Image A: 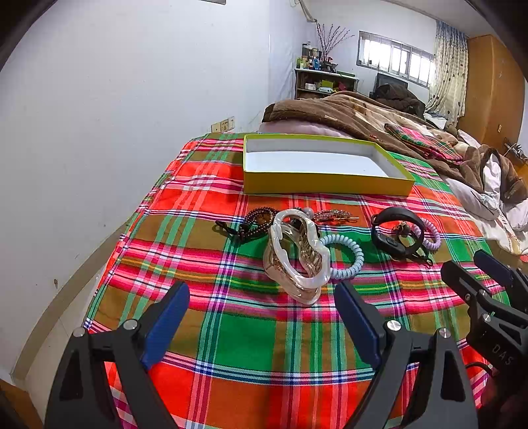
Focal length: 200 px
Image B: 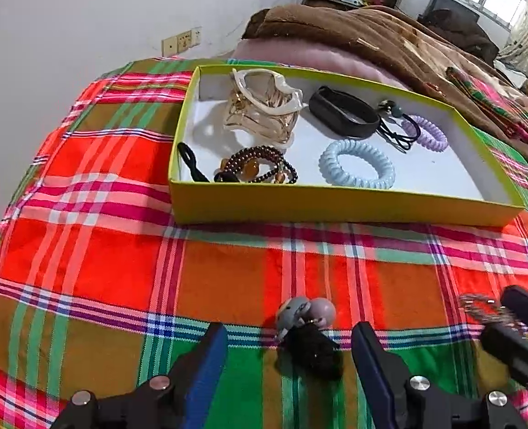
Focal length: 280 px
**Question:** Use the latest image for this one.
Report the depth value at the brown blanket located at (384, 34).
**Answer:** 520 mm.

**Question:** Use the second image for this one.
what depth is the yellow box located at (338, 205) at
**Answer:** 151 mm.

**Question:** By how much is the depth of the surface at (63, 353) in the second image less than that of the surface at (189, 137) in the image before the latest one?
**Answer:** 929 mm.

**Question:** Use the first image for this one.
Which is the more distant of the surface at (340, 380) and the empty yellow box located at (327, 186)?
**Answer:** The empty yellow box located at (327, 186).

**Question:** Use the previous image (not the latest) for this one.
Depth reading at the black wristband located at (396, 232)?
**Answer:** 218 mm.

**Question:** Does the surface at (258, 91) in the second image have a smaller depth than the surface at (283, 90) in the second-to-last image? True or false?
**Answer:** True.

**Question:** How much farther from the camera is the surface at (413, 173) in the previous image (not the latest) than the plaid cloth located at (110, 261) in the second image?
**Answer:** 203 mm.

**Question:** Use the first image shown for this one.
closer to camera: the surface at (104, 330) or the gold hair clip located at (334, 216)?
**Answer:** The surface at (104, 330).

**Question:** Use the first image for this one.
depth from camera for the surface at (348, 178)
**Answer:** 260 mm.

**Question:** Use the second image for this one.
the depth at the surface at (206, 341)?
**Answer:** 96 mm.

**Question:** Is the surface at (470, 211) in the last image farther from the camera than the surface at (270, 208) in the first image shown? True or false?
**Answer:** False.

